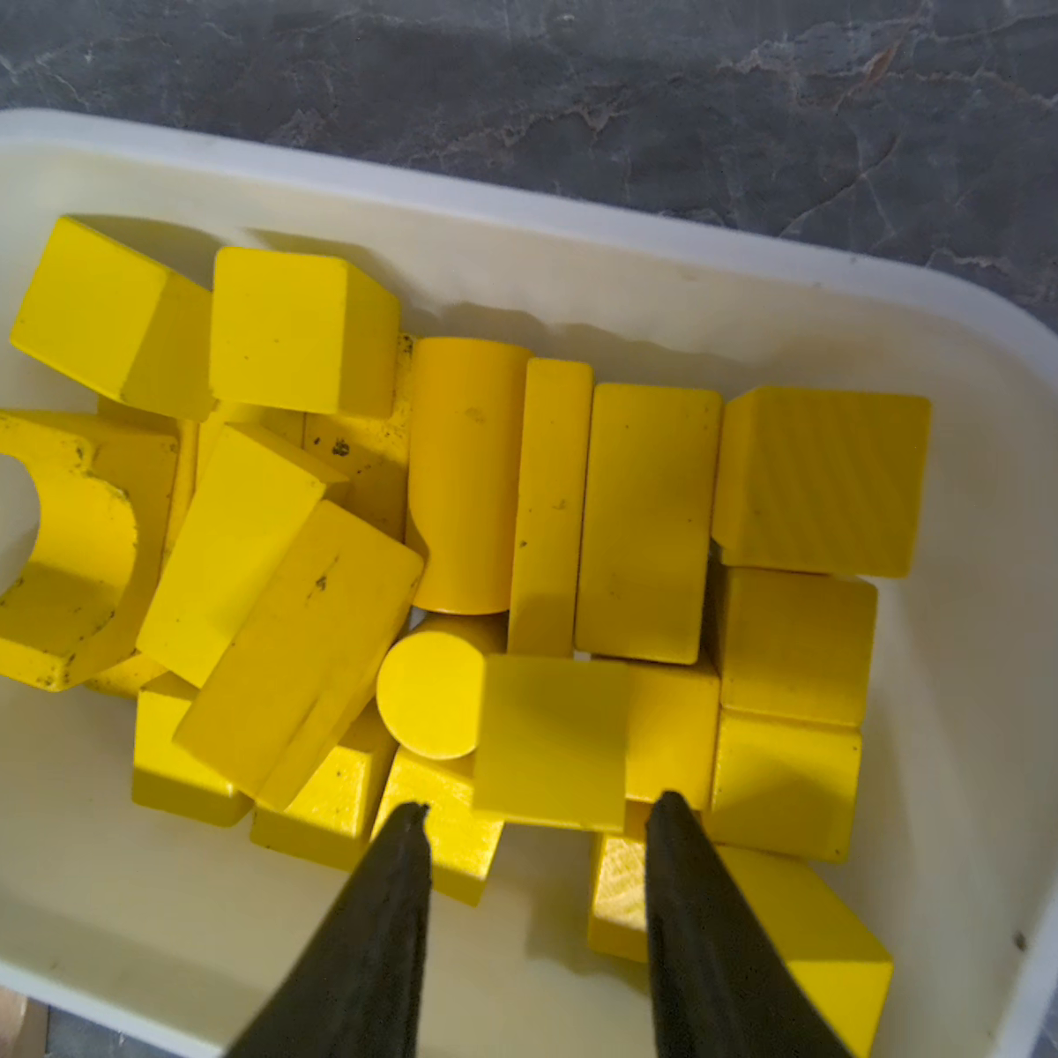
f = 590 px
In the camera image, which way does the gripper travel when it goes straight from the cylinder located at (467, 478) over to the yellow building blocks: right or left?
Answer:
right
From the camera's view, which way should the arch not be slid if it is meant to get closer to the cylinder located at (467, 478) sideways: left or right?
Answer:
left
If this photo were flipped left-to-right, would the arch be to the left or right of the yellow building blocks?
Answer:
right
